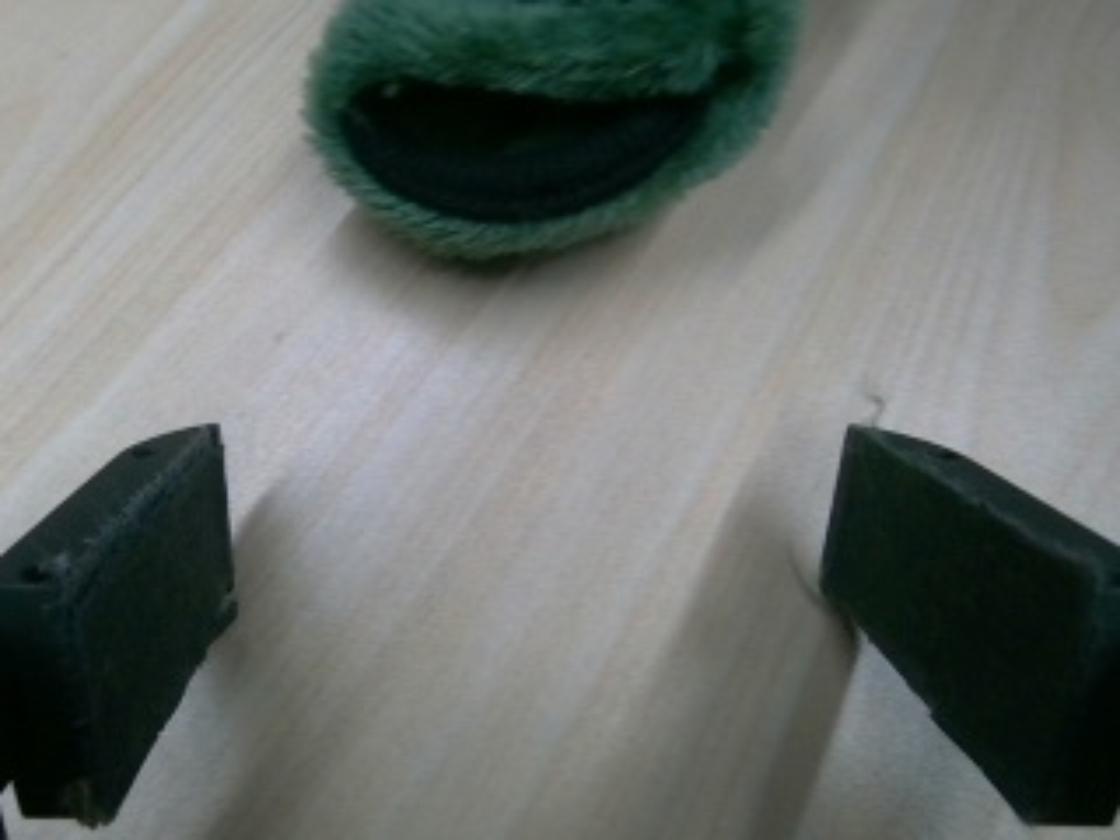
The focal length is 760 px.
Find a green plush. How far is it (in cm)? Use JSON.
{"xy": [519, 120], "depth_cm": 10.5}
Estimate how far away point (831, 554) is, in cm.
9.9
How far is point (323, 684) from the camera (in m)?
0.099
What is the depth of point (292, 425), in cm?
11.2
